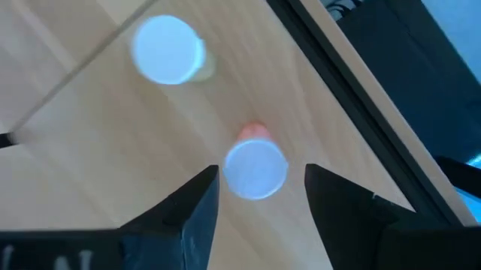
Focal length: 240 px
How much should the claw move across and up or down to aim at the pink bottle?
Left: 0.4cm, up: 0.8cm
